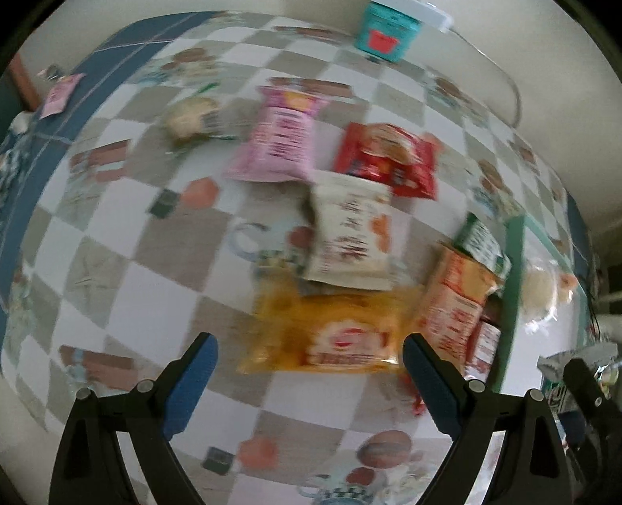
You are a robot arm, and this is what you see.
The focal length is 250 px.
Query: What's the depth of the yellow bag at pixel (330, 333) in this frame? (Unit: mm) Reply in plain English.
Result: The distance from the camera to the yellow bag at pixel (330, 333) is 117 mm.
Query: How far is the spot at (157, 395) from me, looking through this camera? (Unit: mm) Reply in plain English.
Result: The estimated depth of the spot at (157, 395) from the camera is 58 mm.
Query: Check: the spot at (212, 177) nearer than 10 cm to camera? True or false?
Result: false
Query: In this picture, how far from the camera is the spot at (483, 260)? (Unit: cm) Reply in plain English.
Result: The spot at (483, 260) lies at roughly 17.6 cm from the camera.
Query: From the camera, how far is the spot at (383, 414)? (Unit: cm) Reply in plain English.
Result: The spot at (383, 414) lies at roughly 15.3 cm from the camera.
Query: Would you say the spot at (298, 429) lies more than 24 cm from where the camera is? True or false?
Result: false
